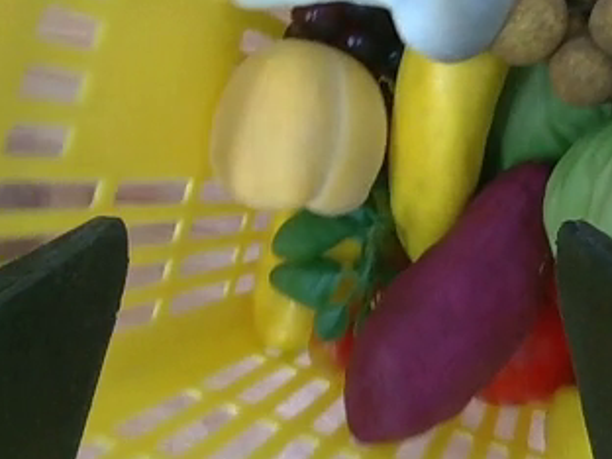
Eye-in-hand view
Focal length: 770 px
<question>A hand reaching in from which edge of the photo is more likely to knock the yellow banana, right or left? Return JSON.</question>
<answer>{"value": "right"}</answer>
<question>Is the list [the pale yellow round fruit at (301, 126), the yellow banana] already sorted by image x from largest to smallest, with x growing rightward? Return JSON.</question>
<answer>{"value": "no"}</answer>
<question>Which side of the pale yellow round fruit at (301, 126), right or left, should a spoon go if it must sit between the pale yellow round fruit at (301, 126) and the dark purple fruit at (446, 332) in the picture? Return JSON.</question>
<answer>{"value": "right"}</answer>
